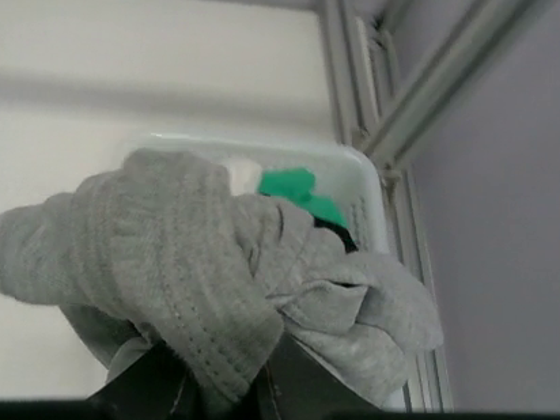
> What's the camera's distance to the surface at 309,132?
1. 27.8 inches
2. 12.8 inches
1. 27.8 inches
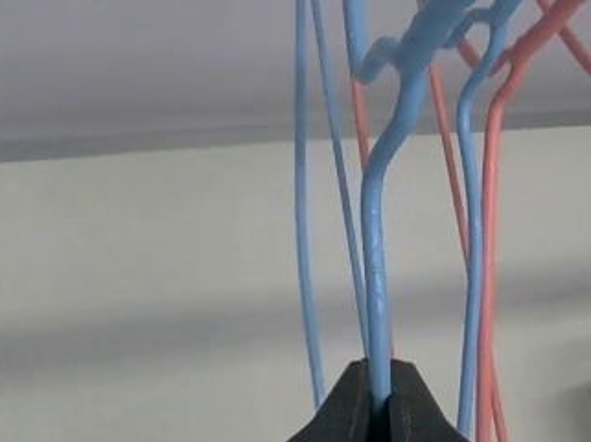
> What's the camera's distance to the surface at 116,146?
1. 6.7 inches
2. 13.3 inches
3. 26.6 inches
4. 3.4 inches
3. 26.6 inches
